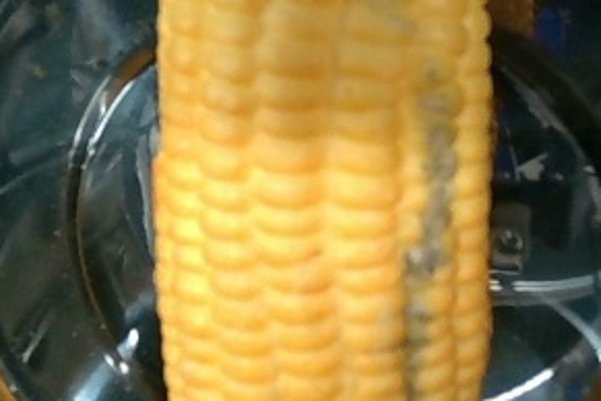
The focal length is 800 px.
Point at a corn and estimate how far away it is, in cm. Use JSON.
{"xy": [323, 58], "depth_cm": 9.8}
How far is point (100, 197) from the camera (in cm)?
21.2
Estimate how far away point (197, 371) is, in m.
0.112
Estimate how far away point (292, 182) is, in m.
0.101
